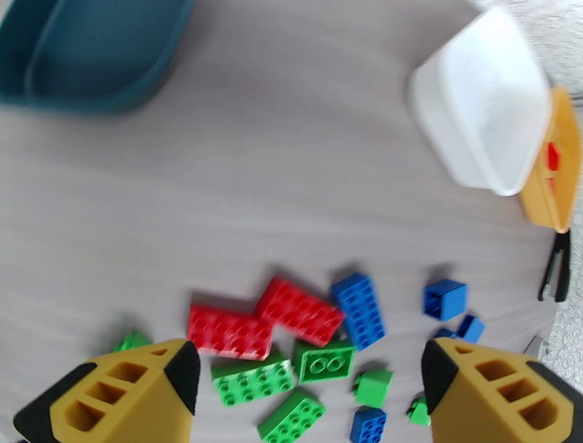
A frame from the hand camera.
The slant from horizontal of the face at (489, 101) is 2 deg.
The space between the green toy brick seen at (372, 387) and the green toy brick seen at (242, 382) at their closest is 7.4 cm.
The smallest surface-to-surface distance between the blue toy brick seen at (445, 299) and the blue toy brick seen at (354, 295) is 6.4 cm.
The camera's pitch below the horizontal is 70 deg.
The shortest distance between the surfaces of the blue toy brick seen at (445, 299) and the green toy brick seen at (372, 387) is 7.1 cm.
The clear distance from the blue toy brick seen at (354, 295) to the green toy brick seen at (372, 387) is 4.2 cm.
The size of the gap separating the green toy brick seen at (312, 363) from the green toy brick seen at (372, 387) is 2.7 cm.
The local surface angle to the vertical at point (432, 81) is 11 deg.
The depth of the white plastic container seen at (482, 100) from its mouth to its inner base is 6.5 cm.
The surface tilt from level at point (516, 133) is 81 deg.
